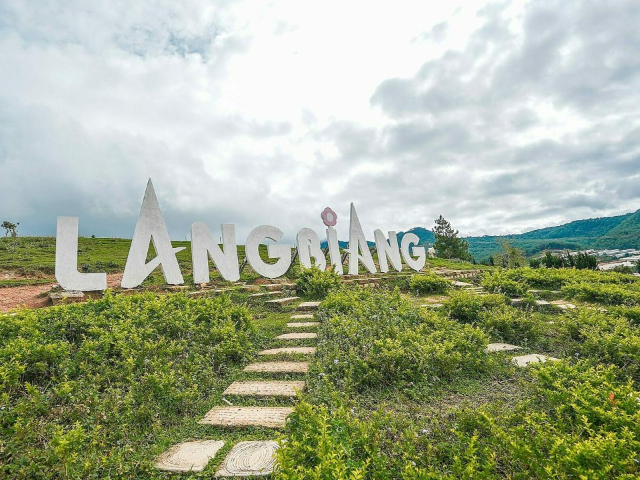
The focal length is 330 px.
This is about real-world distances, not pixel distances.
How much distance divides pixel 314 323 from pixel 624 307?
587 centimetres

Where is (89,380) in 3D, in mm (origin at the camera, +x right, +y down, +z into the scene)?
(-2517, 1532, 3406)

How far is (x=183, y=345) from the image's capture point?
14.4ft

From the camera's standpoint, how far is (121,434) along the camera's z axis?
284 centimetres

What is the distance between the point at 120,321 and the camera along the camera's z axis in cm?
461

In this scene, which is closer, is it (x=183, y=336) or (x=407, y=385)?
(x=407, y=385)

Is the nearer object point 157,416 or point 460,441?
point 460,441

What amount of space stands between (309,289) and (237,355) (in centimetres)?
397

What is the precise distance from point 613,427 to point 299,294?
22.3ft

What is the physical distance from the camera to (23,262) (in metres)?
10.1

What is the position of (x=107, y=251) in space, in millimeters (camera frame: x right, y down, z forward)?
(-9381, 547, 13885)

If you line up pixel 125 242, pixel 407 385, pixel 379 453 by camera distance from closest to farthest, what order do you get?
pixel 379 453
pixel 407 385
pixel 125 242

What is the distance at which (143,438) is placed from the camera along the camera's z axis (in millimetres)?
2890

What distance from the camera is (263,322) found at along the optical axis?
6.33m

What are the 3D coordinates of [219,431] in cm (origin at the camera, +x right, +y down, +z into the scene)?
(-96, 181, 306)

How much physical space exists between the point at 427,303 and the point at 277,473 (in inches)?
263

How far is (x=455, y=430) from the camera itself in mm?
2620

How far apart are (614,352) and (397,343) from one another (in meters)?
2.74

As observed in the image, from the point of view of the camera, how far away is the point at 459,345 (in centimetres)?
456

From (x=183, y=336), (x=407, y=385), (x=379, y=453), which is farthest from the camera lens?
(x=183, y=336)

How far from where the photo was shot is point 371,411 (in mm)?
3309

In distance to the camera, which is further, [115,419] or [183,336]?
[183,336]

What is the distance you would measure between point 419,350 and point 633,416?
6.58ft
